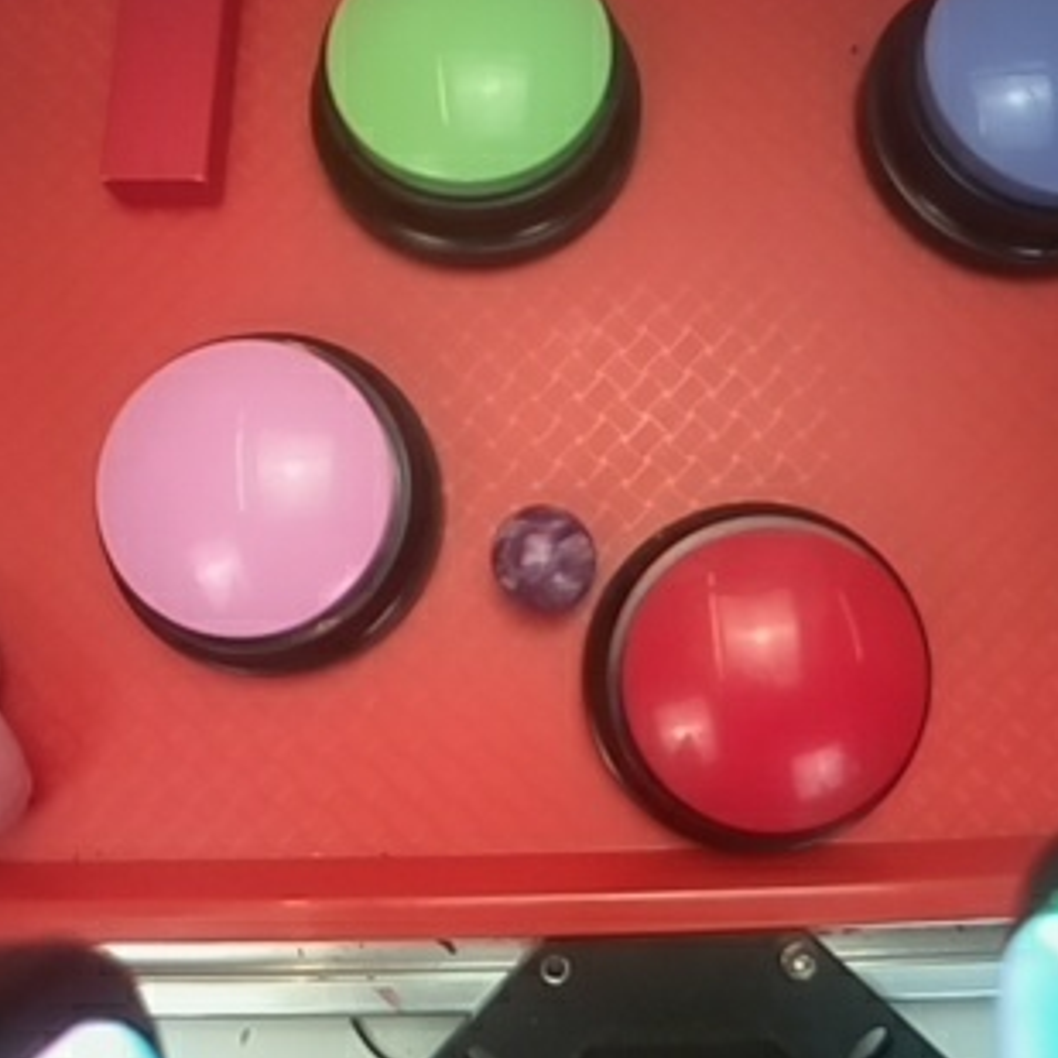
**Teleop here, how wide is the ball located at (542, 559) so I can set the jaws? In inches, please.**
about 1.0 inches

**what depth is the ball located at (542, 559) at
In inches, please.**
about 10.6 inches

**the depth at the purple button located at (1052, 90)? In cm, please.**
about 26.9 centimetres

